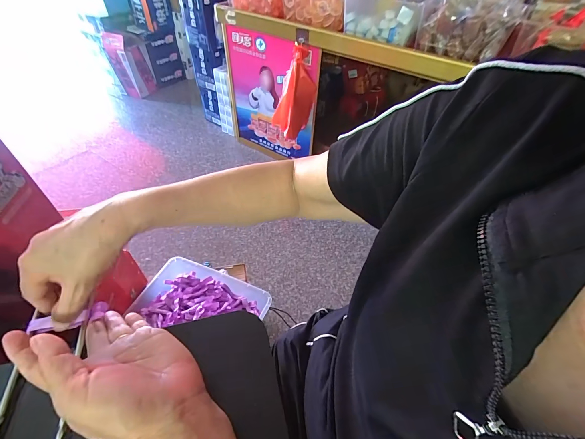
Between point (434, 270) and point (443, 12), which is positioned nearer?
point (434, 270)

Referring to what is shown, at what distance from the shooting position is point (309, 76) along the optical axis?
51.65 inches

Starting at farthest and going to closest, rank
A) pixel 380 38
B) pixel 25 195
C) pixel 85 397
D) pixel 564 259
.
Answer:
pixel 380 38
pixel 25 195
pixel 85 397
pixel 564 259

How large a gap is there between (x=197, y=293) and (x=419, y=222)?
0.636 m

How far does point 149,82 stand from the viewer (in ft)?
8.018

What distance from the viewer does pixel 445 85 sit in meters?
0.203

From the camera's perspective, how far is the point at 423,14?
102.7 cm

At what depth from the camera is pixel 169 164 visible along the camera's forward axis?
1.741m

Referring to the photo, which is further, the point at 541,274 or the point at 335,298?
the point at 335,298

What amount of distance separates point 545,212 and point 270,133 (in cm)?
167.2

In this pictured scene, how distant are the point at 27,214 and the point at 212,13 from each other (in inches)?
65.92

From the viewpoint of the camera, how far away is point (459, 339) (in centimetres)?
18.9

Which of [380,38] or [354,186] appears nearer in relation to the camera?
[354,186]

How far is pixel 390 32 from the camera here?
1114 millimetres

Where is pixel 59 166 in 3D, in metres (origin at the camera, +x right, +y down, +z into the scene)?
(-1.473, -0.339, 1.787)

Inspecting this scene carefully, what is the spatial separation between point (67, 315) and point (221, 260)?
39.54 inches

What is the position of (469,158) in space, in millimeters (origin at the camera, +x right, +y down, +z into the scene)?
(114, -39, 182)

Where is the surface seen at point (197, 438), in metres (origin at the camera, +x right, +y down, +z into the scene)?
(-0.061, 0.139, 0.179)

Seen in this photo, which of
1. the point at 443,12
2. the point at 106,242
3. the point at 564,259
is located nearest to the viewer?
the point at 564,259

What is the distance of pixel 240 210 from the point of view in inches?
13.16

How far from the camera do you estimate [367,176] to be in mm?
265

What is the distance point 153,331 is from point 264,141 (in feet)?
5.449

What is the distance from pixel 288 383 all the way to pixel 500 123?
41.6 centimetres
